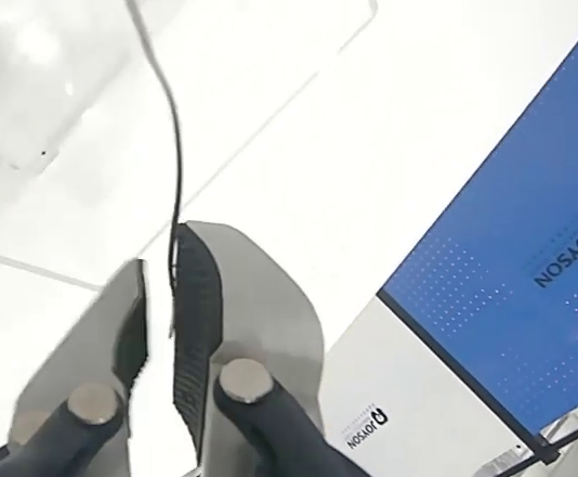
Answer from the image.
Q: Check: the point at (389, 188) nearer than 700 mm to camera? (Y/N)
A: Y
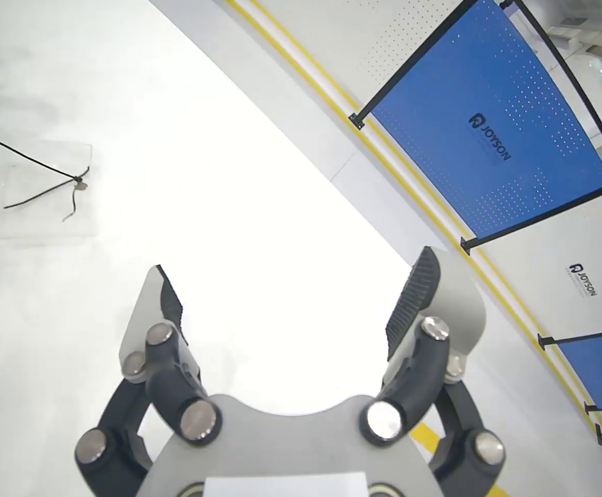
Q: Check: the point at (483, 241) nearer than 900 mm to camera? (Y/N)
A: N
